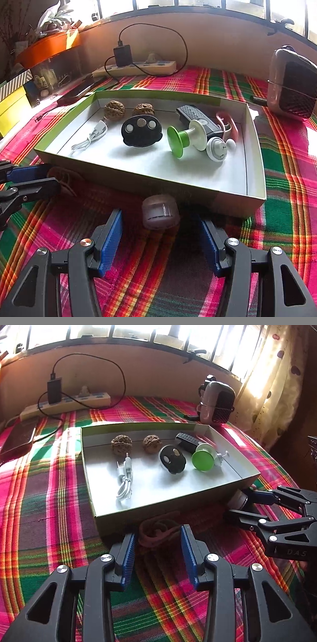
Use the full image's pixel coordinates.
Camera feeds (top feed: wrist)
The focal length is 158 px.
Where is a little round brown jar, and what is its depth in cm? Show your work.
Pixel: (160, 211)
Edges: (142, 213), (178, 211)
Size in pixels = √((178 - 142)² + (213 - 211)²) = 36 px
Actual size ≈ 2.6 cm
Depth = focal length × actual size / size in pixels = 158 × 2.6 / 36 = 11.4 cm
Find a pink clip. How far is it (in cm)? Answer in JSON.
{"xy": [229, 126], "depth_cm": 17.5}
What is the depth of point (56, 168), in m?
0.15
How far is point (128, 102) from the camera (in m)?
0.23
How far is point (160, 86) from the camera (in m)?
0.30
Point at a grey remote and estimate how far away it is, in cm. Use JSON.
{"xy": [191, 113], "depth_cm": 17.9}
